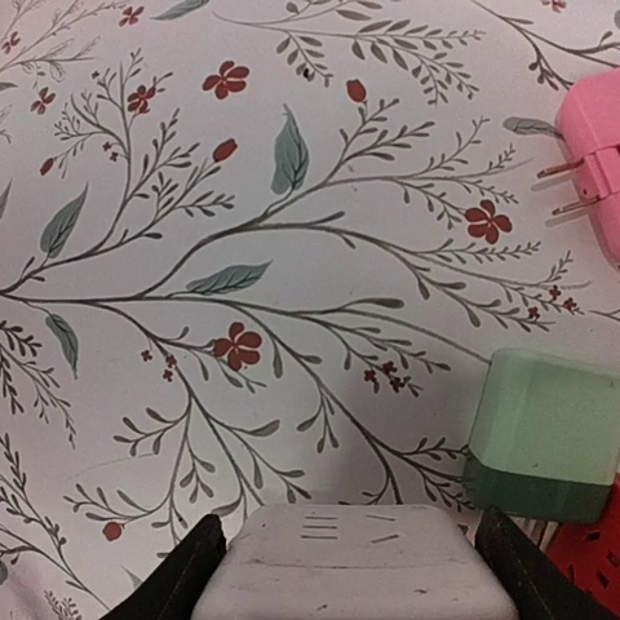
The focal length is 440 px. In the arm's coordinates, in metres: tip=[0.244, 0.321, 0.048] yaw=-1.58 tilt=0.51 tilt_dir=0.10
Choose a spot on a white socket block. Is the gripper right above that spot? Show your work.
White socket block: at (324, 562)
Going straight down, the gripper lands at: (350, 535)
Gap right in the picture ~ -0.004 m
Gap up in the picture ~ 0.004 m
Picture right, in the arm's axes = (cos(yaw), sin(yaw)) = (cos(-1.58), sin(-1.58)) = (-0.009, -1.000)
Picture up, in the arm's axes = (-sin(yaw), cos(yaw)) = (1.000, -0.009)
Move = gap right * picture right + gap up * picture up = -0.004 * (-0.009, -1.000) + 0.004 * (1.000, -0.009) = (0.004, 0.004) m
Target = tip + move = (0.244, 0.321) + (0.004, 0.004) = (0.248, 0.325) m
Distance to move = sqrt(0.004**2 + 0.004**2) = 0.006 m
Lined up (within 0.02 m)? 0.006 < 0.02, so yes
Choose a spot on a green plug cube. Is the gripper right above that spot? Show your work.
Green plug cube: at (552, 420)
Going straight down, the gripper lands at: (350, 535)
Gap right in the picture ~ 0.052 m
Gap up in the picture ~ 0.022 m
Picture right, in the arm's axes = (cos(yaw), sin(yaw)) = (cos(-1.58), sin(-1.58)) = (-0.009, -1.000)
Picture up, in the arm's axes = (-sin(yaw), cos(yaw)) = (1.000, -0.009)
Move = gap right * picture right + gap up * picture up = 0.052 * (-0.009, -1.000) + 0.022 * (1.000, -0.009) = (0.022, -0.052) m
Target = tip + move = (0.244, 0.321) + (0.022, -0.052) = (0.266, 0.269) m
Distance to move = sqrt(0.022**2 + (-0.052)**2) = 0.056 m
Lined up (within 0.02 m)? 0.056 >= 0.02, so no
